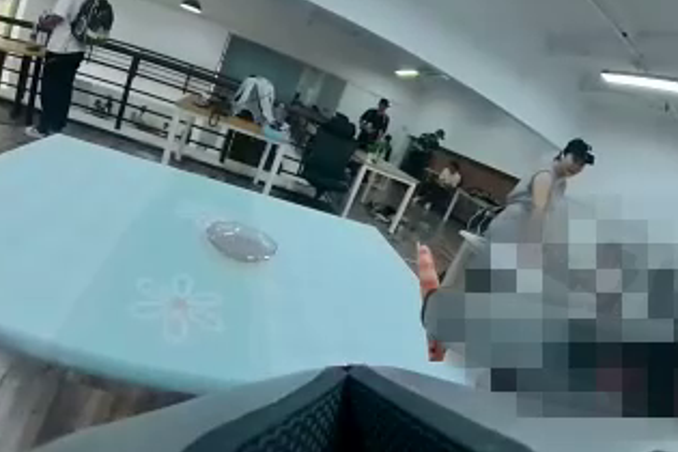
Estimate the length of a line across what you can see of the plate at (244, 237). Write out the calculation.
True size ~ 16.0 cm
Edge pixels: (205, 229), (273, 255)
Apparent size = sqrt((273 - 205)**2 + (255 - 229)**2) = 73 px
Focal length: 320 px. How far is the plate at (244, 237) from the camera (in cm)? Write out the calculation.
Depth = focal length * true size / apparent size = 320 * 16.0 / 73 = 70.1 cm
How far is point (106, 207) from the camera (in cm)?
61.1
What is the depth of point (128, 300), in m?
0.420
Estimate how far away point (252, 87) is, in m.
2.498
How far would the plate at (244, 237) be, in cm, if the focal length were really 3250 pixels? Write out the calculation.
Depth = focal length * true size / apparent size = 3250 * 16.0 / 73 = 712.3 cm
